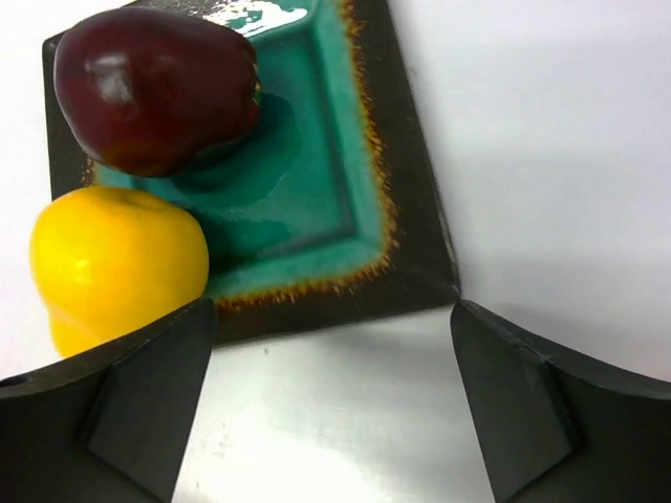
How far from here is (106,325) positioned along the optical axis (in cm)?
17.0

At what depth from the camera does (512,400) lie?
0.099 meters

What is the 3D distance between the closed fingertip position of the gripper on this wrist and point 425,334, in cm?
6.9

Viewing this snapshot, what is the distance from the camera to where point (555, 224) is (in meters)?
0.190

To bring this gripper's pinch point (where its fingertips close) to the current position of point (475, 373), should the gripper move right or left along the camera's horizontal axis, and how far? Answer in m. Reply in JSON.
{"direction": "right", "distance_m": 0.044}

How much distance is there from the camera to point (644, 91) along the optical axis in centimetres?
18.8

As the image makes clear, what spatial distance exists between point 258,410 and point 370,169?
5.31 inches

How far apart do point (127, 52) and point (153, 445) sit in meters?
0.141

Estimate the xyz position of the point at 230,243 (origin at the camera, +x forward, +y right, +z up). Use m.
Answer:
(0.212, -0.052, 0.003)

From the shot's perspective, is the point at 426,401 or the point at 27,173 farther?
the point at 27,173

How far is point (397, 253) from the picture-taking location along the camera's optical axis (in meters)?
0.186

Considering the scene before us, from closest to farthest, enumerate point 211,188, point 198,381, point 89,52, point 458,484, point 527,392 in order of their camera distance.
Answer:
point 527,392 → point 198,381 → point 89,52 → point 458,484 → point 211,188

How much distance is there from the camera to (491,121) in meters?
0.203

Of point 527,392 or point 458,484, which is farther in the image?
point 458,484

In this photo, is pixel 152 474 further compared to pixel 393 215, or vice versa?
pixel 393 215

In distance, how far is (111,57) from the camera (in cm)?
15.7

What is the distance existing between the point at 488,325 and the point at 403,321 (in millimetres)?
89

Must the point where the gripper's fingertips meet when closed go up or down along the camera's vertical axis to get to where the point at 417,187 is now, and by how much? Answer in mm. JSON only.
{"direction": "up", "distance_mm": 49}

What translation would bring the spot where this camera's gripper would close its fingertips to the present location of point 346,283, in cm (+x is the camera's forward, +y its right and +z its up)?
(4.2, 0.7, 0.5)

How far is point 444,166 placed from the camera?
0.673 feet

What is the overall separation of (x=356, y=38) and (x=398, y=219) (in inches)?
3.74

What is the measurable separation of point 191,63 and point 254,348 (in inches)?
5.46

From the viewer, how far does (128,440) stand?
0.292ft

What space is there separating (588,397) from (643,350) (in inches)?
5.59

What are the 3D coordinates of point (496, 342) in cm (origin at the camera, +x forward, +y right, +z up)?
(10.7, 4.3, -2.4)

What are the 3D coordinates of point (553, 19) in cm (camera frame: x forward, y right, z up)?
(20.2, 10.9, 11.4)

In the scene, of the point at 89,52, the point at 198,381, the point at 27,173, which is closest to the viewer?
the point at 198,381
